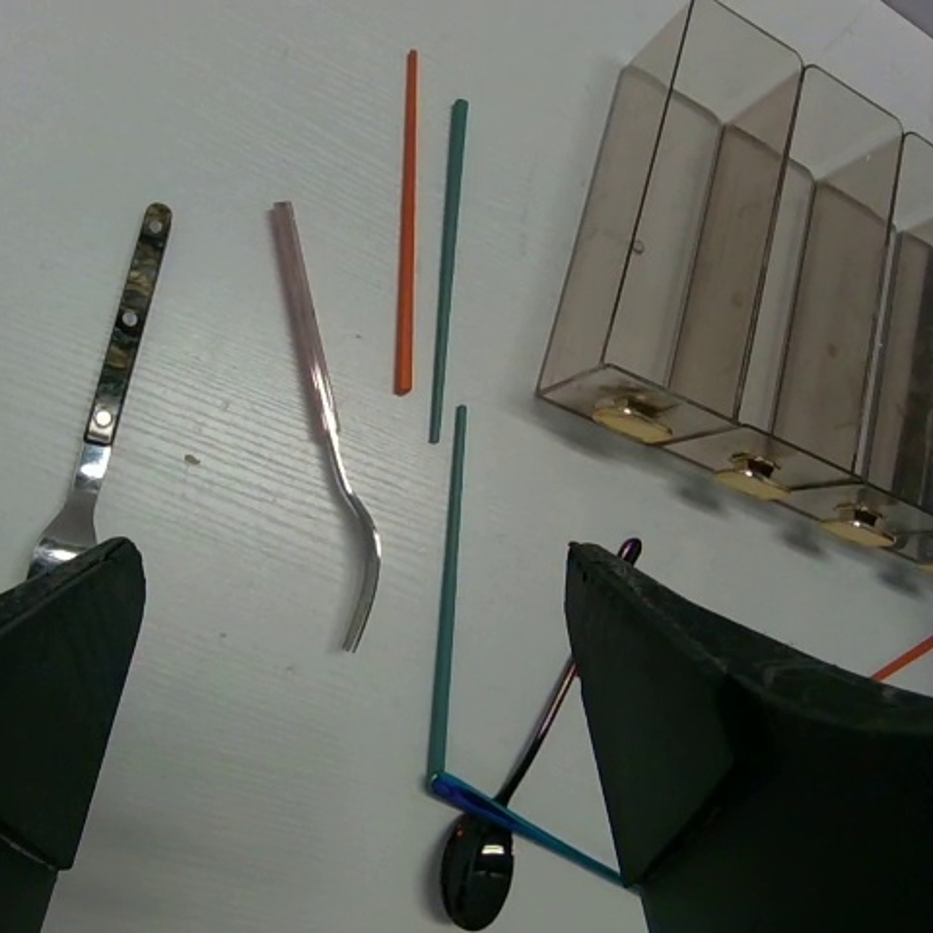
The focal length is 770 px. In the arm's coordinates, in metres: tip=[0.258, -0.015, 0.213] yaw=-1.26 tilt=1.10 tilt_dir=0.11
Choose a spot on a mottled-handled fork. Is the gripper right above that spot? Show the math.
Mottled-handled fork: at (70, 535)
Going straight down, the gripper lands at: (202, 586)
Offset right in the image ~ -0.057 m
Offset up in the image ~ 0.020 m
Image right, in the arm's axes = (cos(yaw), sin(yaw)) = (cos(-1.26), sin(-1.26)) = (0.306, -0.952)
Image up, in the arm's axes = (-sin(yaw), cos(yaw)) = (0.952, 0.306)
Move = offset right * image right + offset up * image up = -0.057 * (0.306, -0.952) + 0.020 * (0.952, 0.306) = (0.002, 0.060) m
New position = tip + move = (0.258, -0.015) + (0.002, 0.060) = (0.260, 0.045) m
Distance to move = sqrt(0.002**2 + 0.060**2) = 0.060 m
Lined up (within 0.02 m)? 0.060 >= 0.02, so no
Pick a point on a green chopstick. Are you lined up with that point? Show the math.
Green chopstick: at (459, 105)
Going straight down, the gripper lands at: (202, 586)
Offset right in the image ~ 0.121 m
Offset up in the image ~ 0.257 m
Image right, in the arm's axes = (cos(yaw), sin(yaw)) = (cos(-1.26), sin(-1.26)) = (0.306, -0.952)
Image up, in the arm's axes = (-sin(yaw), cos(yaw)) = (0.952, 0.306)
Move = offset right * image right + offset up * image up = 0.121 * (0.306, -0.952) + 0.257 * (0.952, 0.306) = (0.282, -0.037) m
New position = tip + move = (0.258, -0.015) + (0.282, -0.037) = (0.540, -0.052) m
Distance to move = sqrt(0.282**2 + (-0.037)**2) = 0.284 m
Lined up (within 0.02 m)? 0.284 >= 0.02, so no
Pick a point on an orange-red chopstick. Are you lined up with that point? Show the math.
Orange-red chopstick: at (403, 380)
Going straight down, the gripper lands at: (202, 586)
Offset right in the image ~ 0.092 m
Offset up in the image ~ 0.103 m
Image right, in the arm's axes = (cos(yaw), sin(yaw)) = (cos(-1.26), sin(-1.26)) = (0.306, -0.952)
Image up, in the arm's axes = (-sin(yaw), cos(yaw)) = (0.952, 0.306)
Move = offset right * image right + offset up * image up = 0.092 * (0.306, -0.952) + 0.103 * (0.952, 0.306) = (0.126, -0.056) m
New position = tip + move = (0.258, -0.015) + (0.126, -0.056) = (0.384, -0.071) m
Distance to move = sqrt(0.126**2 + (-0.056)**2) = 0.138 m
Lined up (within 0.02 m)? 0.138 >= 0.02, so no
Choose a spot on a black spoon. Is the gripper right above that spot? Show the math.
Black spoon: at (477, 863)
Going straight down, the gripper lands at: (202, 586)
Offset right in the image ~ 0.126 m
Offset up in the image ~ -0.124 m
Image right, in the arm's axes = (cos(yaw), sin(yaw)) = (cos(-1.26), sin(-1.26)) = (0.306, -0.952)
Image up, in the arm's axes = (-sin(yaw), cos(yaw)) = (0.952, 0.306)
Move = offset right * image right + offset up * image up = 0.126 * (0.306, -0.952) + (-0.124) * (0.952, 0.306) = (-0.079, -0.158) m
New position = tip + move = (0.258, -0.015) + (-0.079, -0.158) = (0.179, -0.173) m
Distance to move = sqrt((-0.079)**2 + (-0.158)**2) = 0.177 m
Lined up (within 0.02 m)? 0.177 >= 0.02, so no
